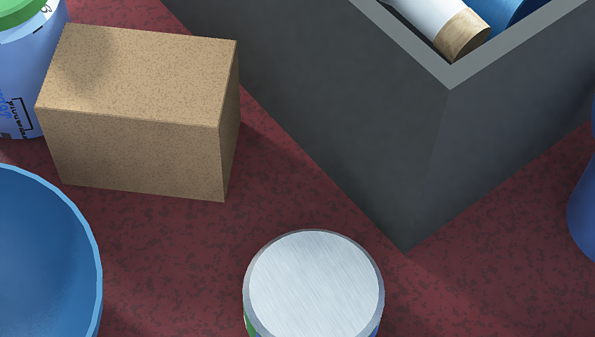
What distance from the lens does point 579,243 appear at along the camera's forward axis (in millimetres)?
557

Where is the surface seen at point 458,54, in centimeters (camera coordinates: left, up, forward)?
(-9.2, 6.5, 48.3)

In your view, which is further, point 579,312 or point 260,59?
point 260,59

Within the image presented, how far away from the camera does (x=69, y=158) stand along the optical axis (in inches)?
21.53

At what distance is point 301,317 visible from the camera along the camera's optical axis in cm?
48.8

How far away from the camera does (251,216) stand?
565mm

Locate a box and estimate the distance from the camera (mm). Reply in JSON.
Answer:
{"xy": [142, 111], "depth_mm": 505}

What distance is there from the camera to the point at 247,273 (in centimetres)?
50.6

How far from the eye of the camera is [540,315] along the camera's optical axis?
0.531m

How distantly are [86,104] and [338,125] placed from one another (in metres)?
0.155

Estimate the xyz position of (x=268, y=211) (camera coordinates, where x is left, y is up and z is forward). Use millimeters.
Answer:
(20, -29, 568)

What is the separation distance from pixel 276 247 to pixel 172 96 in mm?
111

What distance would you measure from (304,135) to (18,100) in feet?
0.629

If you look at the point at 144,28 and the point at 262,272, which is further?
the point at 144,28

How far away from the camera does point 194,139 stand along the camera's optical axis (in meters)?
0.513

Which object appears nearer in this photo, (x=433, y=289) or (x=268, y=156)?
(x=433, y=289)

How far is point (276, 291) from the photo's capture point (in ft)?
1.630

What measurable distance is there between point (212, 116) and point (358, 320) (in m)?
0.148
